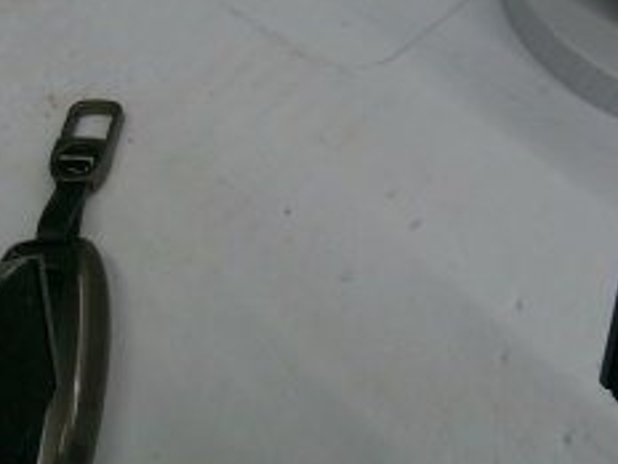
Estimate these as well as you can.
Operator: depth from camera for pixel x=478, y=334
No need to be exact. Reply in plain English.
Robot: The depth is 0.18 m.
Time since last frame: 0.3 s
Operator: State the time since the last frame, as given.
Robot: 0.3 s
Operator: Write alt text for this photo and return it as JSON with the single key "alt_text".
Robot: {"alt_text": "A dark key fob-like item with a metal loop on a whitish surface, with part of a round grey object in the corner."}
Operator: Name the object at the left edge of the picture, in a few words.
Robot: Dark key fob or key case
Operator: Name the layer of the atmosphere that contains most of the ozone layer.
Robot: The stratosphere
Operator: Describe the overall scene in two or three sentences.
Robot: A dark object with a metallic rim, a short strap and a metal loop lies on a pale, slightly speckled surface at the left. Part of a round grey object shows in the top right corner, and a thin line like a hair or thread curves along the top. A small dark shape is cut off at the right edge.
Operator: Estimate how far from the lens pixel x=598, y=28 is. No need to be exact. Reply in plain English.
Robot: Roughly 0.24 m.
